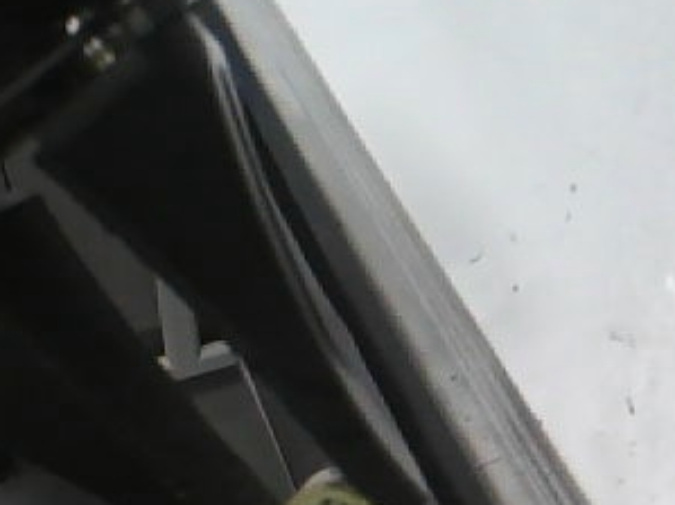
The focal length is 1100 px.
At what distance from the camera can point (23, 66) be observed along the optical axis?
0.420ft

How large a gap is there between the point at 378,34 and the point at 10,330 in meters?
0.228

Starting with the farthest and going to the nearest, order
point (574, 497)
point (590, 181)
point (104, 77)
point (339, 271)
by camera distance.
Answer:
point (339, 271) > point (590, 181) > point (574, 497) > point (104, 77)

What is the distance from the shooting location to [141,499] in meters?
0.148

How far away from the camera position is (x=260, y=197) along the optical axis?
14.3 centimetres

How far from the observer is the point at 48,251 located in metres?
0.144

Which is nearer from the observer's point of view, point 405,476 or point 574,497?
point 405,476

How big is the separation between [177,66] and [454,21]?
202 millimetres

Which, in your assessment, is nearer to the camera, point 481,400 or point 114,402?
point 114,402

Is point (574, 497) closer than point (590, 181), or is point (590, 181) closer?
point (574, 497)

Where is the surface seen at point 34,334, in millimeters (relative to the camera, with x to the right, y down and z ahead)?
(-38, 10, 139)

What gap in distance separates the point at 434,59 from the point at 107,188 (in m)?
0.206

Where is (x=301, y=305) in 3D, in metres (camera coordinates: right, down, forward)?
(-0.005, 0.007, 0.142)

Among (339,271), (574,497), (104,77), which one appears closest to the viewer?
(104,77)

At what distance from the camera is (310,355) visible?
0.143m

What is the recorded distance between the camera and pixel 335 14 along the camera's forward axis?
1.181ft

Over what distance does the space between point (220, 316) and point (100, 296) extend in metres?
0.021

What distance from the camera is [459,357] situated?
283 millimetres

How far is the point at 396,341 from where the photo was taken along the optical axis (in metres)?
0.296

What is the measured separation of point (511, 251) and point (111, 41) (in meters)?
0.171

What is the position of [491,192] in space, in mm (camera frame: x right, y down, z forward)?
(41, -16, 298)

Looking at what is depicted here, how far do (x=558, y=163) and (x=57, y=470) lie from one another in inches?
6.91

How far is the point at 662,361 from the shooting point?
251 millimetres
